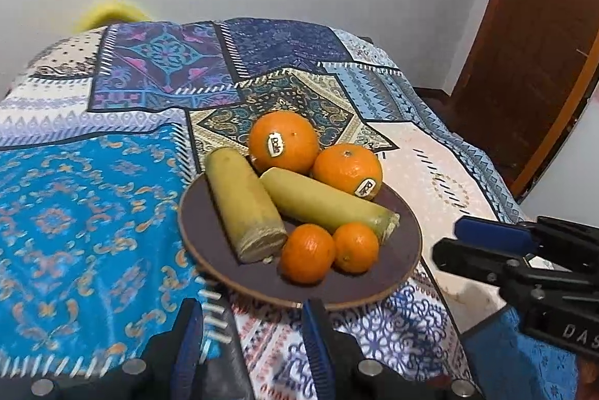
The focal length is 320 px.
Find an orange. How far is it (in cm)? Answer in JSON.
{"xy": [283, 139], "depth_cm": 26.3}
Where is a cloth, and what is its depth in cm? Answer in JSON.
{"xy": [39, 255], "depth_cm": 19.5}
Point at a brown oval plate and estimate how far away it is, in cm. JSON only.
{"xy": [200, 225], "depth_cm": 22.7}
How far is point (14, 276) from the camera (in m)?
0.177
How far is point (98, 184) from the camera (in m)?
0.260
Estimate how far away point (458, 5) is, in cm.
127.1
